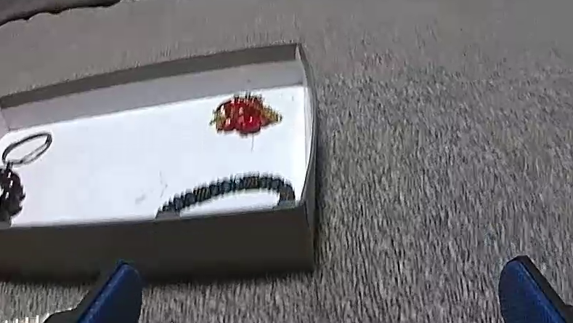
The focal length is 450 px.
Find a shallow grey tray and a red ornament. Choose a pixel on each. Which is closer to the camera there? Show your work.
Shallow grey tray: at (103, 243), depth ~ 17.3 cm
Red ornament: at (245, 115), depth ~ 28.8 cm
Depths: 17.3 < 28.8
Closer to the camera: shallow grey tray
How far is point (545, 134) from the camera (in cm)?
24.2
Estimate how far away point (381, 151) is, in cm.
25.1
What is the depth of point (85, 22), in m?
0.679
